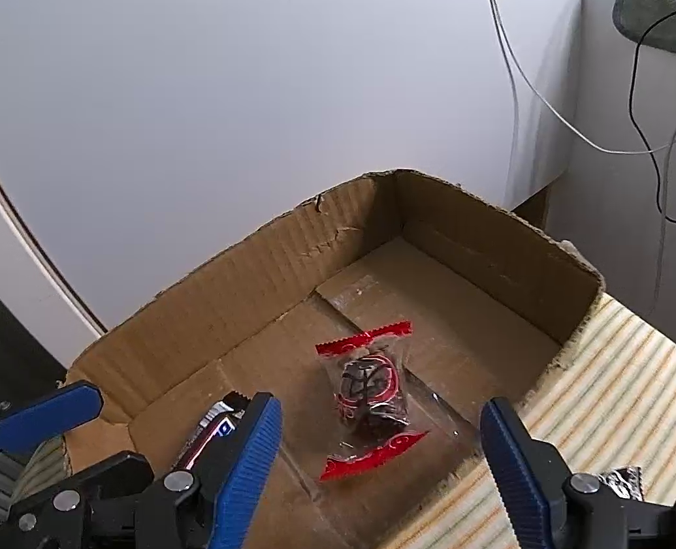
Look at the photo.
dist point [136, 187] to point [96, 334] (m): 0.107
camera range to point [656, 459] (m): 0.144
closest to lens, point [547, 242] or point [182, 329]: point [547, 242]
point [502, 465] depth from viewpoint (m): 0.087
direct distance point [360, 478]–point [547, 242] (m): 0.152
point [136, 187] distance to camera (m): 0.227
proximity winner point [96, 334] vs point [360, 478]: point [360, 478]
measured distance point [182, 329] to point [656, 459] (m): 0.279
